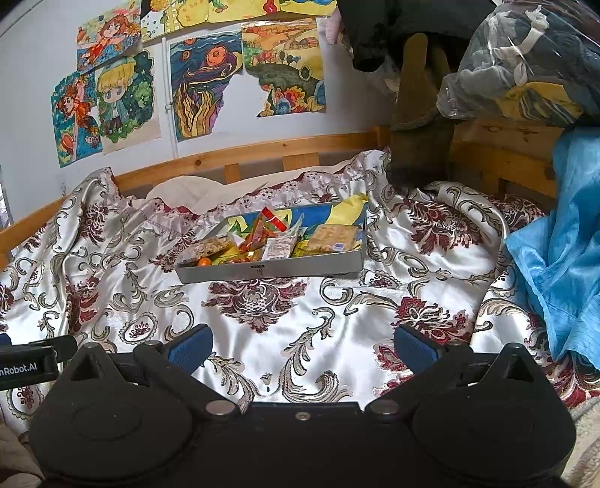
**Question:** What is the distance between the camera and the spot at 326,326? [millimetres] Return JSON.
**Answer:** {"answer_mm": 339}

**Question:** Given the spot at 83,146 and the spot at 488,96, return the one closer to the camera. Return JSON.
**Answer:** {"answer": "spot at 488,96"}

**Question:** In this image, which is closer: the spot at 468,299 or the spot at 197,147? Return JSON.
**Answer:** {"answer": "spot at 468,299"}

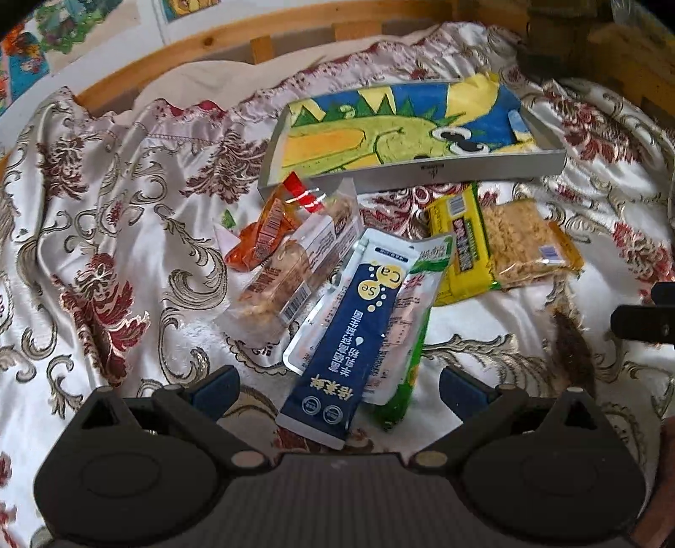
**Question:** What is the distance between the camera and the spot at 524,440? [millimetres] Return JSON.
**Answer:** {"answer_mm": 59}

**Question:** Given the spot at 82,244 and the spot at 414,285, return the one closer to the camera. Return JSON.
**Answer:** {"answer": "spot at 414,285"}

**Question:** In this image, which is closer: the spot at 507,229 or the spot at 411,224? Return JSON.
**Answer:** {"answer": "spot at 507,229"}

